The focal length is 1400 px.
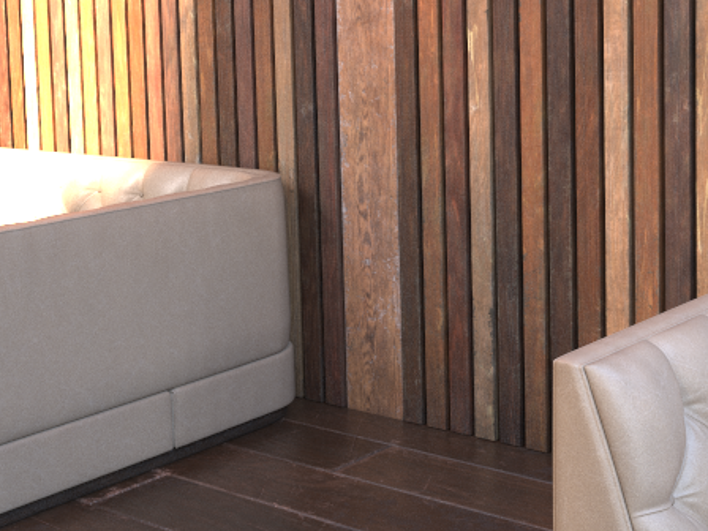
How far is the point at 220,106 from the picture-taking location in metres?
5.23

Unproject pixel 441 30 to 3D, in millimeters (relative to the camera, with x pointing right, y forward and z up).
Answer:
(289, 4594, 773)

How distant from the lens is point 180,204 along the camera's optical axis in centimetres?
443

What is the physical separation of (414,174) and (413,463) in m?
0.95

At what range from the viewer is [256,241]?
15.5 ft

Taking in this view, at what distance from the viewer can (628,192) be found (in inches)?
168

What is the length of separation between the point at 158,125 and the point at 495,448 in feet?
6.03

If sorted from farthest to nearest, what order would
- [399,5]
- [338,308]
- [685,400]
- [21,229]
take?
[338,308] → [399,5] → [21,229] → [685,400]

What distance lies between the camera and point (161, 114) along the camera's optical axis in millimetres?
5428

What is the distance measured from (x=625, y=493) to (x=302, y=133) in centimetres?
277

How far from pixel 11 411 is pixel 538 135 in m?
1.81

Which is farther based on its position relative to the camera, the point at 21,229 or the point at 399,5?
the point at 399,5

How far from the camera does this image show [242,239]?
467cm

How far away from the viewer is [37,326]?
401 cm

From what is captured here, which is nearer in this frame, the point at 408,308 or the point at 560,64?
the point at 560,64

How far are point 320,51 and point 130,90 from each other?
1014 mm

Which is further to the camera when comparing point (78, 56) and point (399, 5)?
point (78, 56)

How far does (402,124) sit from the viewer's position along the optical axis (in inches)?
186

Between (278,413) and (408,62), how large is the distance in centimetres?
131

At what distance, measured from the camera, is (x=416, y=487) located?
4.32 metres

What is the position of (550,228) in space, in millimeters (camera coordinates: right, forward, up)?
(611, 4449, 120)

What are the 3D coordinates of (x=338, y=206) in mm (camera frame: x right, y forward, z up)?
(-55, 4975, 211)

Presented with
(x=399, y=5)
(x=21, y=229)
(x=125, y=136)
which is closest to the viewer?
(x=21, y=229)
